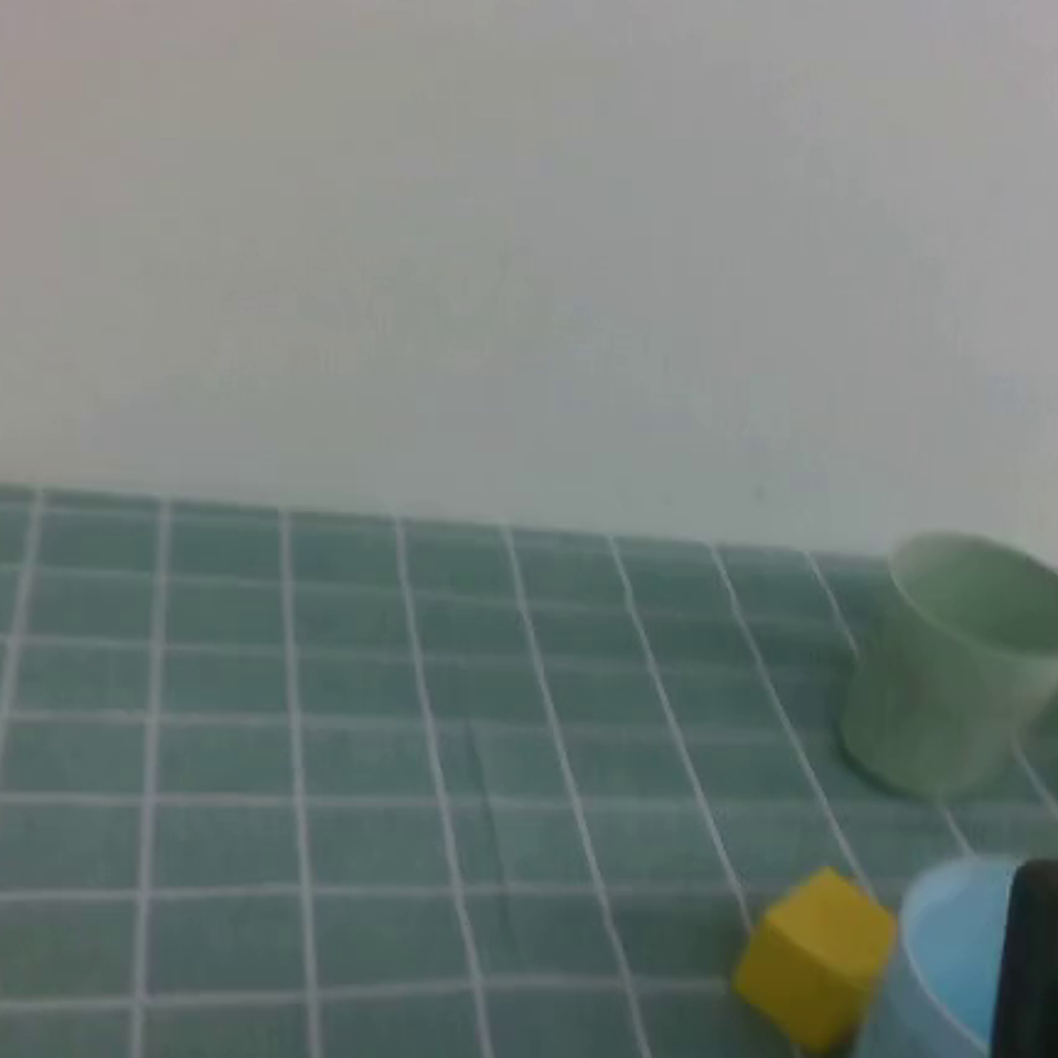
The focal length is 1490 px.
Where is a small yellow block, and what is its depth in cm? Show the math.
Position in the image: (815, 960)
Endpoints: (772, 1022), (865, 892)
Size in pixels = √((865 − 772)² + (1022 − 892)²) = 160 px
True size ≈ 5.0 cm
Distance = focal length × true size / size in pixels = 1490 × 5.0 / 160 = 46.6 cm
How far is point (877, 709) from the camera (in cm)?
56.8
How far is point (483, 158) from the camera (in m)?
0.57
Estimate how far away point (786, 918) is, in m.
0.46
